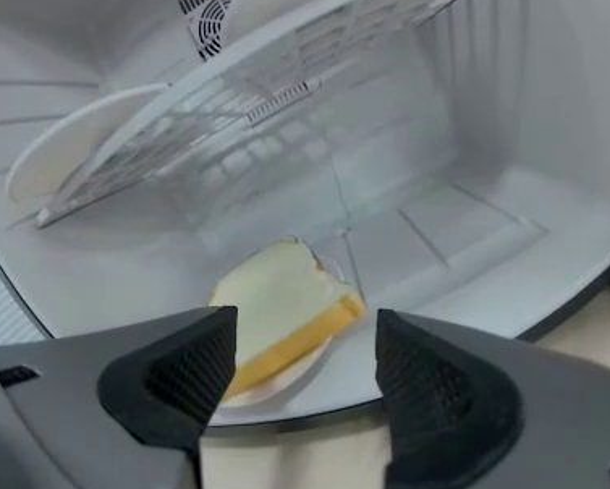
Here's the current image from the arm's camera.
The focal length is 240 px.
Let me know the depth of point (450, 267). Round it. 6 inches
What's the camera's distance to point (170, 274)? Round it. 10 inches
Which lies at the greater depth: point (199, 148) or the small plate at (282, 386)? point (199, 148)
